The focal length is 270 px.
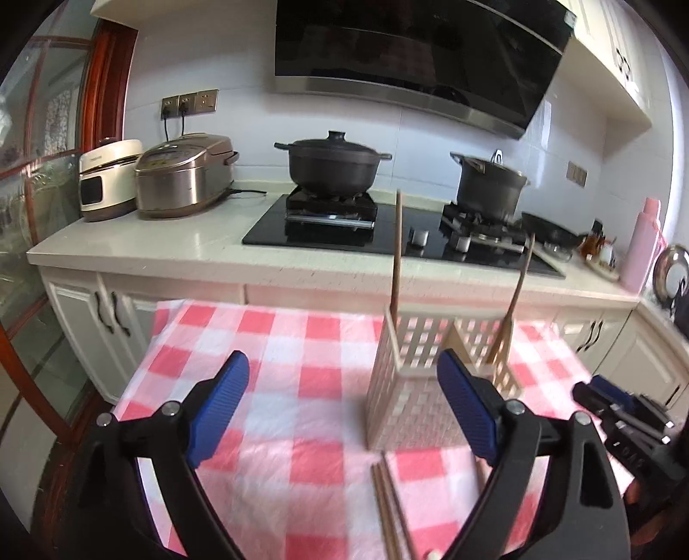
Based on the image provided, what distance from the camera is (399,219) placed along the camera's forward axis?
238 millimetres

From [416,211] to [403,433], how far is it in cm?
74.0

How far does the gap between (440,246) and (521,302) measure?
8.71 inches

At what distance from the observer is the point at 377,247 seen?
1.697 feet

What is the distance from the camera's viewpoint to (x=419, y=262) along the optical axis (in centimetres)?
48.5

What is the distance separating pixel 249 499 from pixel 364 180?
2.085 feet

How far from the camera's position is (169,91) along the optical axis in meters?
0.67

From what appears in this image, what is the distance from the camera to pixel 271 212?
2.110ft

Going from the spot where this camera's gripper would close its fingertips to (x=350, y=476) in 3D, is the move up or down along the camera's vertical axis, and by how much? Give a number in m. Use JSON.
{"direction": "down", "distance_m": 0.165}

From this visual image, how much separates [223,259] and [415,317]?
320 mm

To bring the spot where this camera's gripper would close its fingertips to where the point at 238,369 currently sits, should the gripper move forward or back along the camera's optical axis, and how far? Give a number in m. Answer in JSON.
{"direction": "back", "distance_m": 0.026}

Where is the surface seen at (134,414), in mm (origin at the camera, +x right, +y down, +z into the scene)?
(-264, 165, 227)

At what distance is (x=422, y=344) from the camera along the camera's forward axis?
0.871 feet

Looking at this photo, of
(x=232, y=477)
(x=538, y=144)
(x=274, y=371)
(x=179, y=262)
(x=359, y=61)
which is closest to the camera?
(x=232, y=477)

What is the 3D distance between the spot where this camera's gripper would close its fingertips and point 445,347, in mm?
173

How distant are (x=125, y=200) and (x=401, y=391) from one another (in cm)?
89.0

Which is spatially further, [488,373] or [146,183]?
[146,183]

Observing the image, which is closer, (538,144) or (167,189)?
(167,189)

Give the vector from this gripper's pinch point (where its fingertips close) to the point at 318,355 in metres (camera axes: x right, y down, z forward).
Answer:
(-0.037, 0.071, 0.250)

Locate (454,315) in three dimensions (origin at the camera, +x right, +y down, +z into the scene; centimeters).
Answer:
(11.2, 3.2, 25.1)

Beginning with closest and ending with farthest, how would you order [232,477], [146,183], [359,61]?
[232,477], [146,183], [359,61]

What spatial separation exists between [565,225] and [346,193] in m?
1.23

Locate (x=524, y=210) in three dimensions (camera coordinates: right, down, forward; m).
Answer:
(0.829, -0.337, 0.982)

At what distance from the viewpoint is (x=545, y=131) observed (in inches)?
30.96

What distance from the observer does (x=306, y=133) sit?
825 mm

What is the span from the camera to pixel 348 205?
23.81 inches

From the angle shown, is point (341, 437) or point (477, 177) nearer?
point (341, 437)
